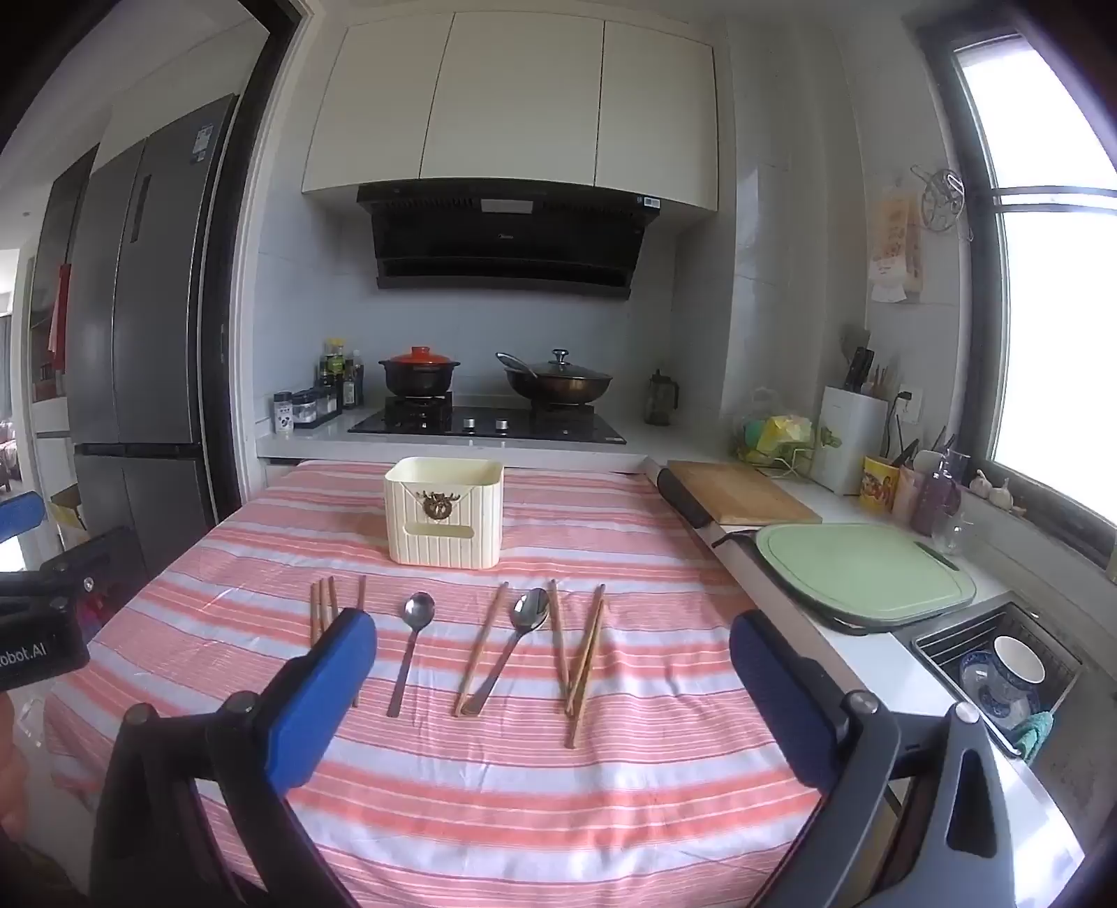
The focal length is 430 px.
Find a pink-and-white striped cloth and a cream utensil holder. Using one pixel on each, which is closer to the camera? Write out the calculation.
Pink-and-white striped cloth: pixel (676, 802), depth ≈ 25.8 cm
Cream utensil holder: pixel (444, 506), depth ≈ 55.6 cm
Comparison: 25.8 < 55.6
Answer: pink-and-white striped cloth
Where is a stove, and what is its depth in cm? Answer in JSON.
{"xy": [405, 414], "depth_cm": 120.2}
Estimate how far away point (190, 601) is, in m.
0.402
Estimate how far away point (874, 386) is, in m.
0.831
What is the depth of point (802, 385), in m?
0.987
